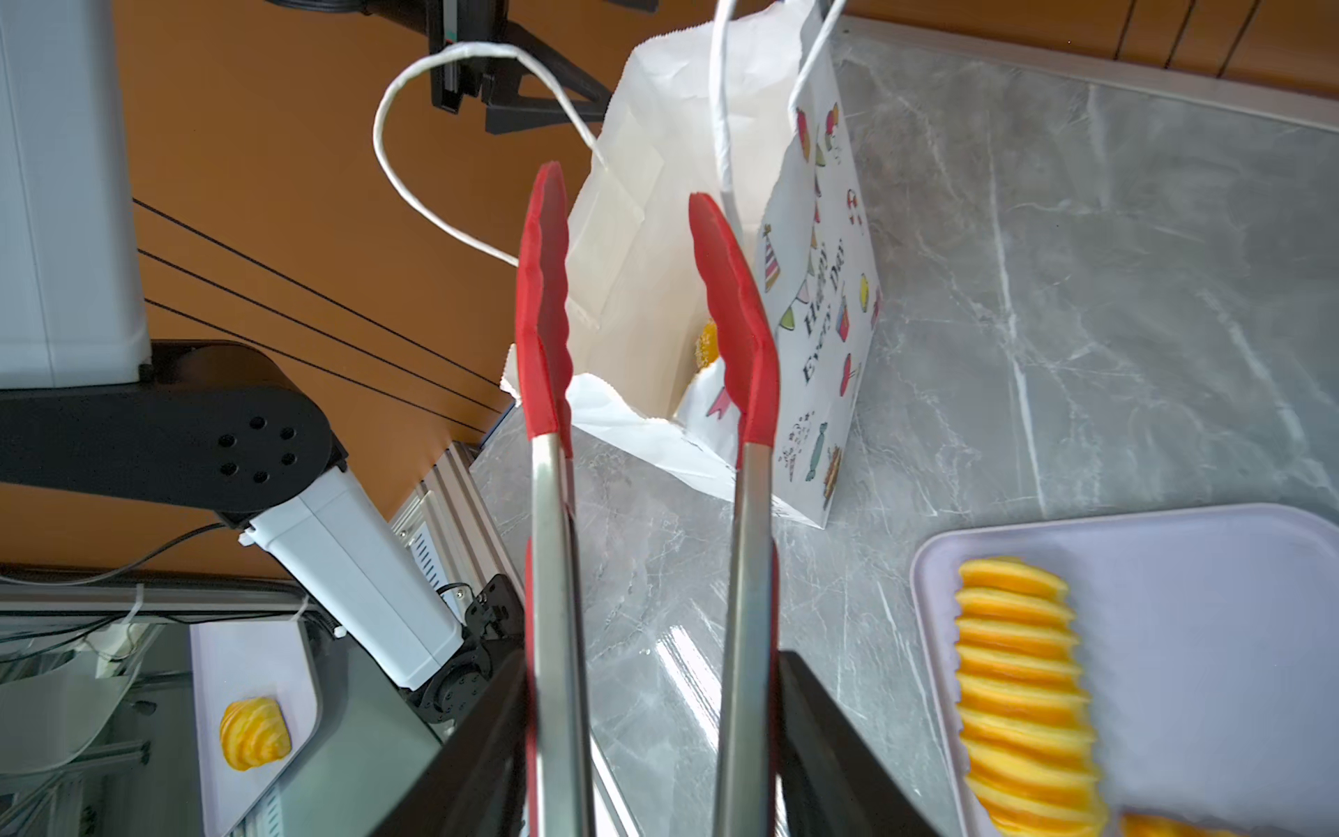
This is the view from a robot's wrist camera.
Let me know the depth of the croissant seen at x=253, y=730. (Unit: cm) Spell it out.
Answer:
sixty-three centimetres
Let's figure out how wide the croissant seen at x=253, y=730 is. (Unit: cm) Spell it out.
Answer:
nine centimetres
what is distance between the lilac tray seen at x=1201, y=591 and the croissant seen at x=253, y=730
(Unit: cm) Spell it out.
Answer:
ninety-nine centimetres
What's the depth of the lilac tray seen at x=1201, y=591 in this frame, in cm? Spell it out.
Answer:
twenty-eight centimetres
